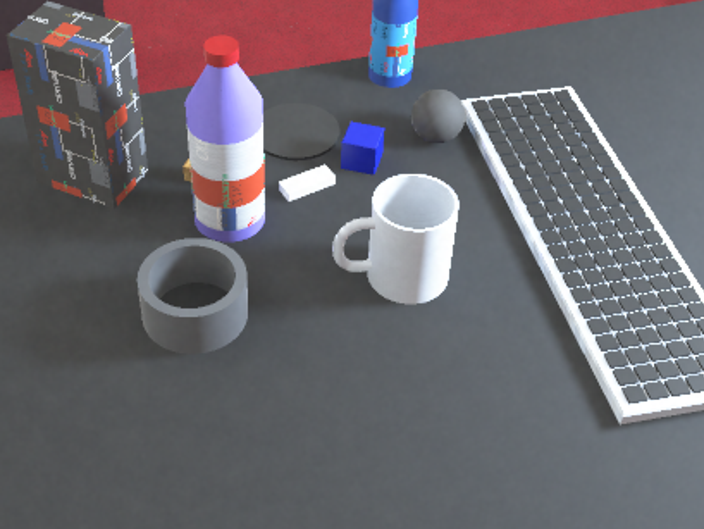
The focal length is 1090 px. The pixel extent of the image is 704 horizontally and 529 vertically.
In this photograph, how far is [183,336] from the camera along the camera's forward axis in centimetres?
93.4

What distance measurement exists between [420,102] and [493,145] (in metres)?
0.09

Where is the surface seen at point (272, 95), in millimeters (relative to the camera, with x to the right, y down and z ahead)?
(-89, -189, 1215)

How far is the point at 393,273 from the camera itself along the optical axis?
38.54 inches

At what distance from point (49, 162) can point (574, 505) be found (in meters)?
0.59

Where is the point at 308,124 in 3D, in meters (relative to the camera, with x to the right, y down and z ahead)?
(-0.047, -0.151, 1.174)

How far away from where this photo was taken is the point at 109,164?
1034 millimetres

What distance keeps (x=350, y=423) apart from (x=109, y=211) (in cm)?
34.4

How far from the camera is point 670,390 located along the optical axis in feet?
3.03

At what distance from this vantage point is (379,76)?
122.7 centimetres

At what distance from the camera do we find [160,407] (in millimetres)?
908

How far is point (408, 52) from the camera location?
1208 mm

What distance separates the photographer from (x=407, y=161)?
114.4cm

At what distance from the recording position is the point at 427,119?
1.13 meters

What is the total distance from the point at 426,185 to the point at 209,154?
198 millimetres

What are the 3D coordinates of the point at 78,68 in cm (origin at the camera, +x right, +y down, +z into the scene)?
(-24.5, -17.5, 96.0)
